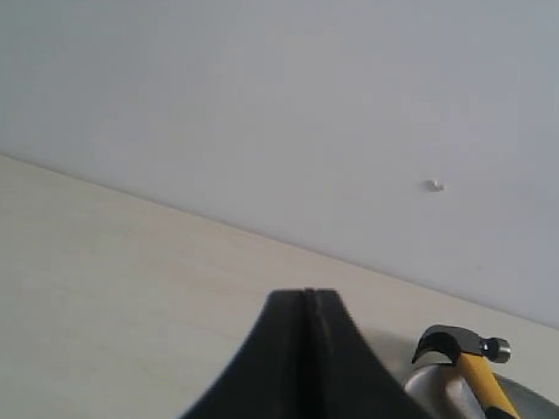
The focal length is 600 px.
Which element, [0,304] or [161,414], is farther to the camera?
[0,304]

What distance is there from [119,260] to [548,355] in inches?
18.89

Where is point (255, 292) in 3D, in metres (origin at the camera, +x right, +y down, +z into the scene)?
(-0.024, 0.083, 0.613)

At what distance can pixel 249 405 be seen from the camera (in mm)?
74

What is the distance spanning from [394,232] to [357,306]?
123 millimetres

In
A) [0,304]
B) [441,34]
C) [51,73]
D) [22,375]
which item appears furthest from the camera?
[51,73]

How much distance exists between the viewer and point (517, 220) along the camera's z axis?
707 mm

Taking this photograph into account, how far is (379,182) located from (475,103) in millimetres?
141

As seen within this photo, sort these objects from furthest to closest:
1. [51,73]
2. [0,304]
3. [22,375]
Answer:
[51,73]
[0,304]
[22,375]

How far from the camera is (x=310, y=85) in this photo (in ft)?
2.176

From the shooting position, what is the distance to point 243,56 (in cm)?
65.7

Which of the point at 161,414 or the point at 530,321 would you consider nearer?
the point at 161,414

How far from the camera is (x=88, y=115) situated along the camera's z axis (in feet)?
2.305

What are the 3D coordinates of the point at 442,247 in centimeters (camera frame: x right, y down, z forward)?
(20.0, 4.6, 73.0)

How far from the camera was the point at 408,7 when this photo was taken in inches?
24.34

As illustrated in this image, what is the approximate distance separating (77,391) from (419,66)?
0.460m

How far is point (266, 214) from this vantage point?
73.4 centimetres

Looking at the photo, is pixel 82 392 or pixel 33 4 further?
pixel 33 4

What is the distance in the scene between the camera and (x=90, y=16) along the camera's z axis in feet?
2.147

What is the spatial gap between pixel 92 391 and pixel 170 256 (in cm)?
21.5

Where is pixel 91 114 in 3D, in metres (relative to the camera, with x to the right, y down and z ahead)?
(-0.218, -0.111, 0.702)

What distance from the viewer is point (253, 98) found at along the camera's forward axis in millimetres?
676

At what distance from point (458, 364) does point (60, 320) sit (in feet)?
1.155
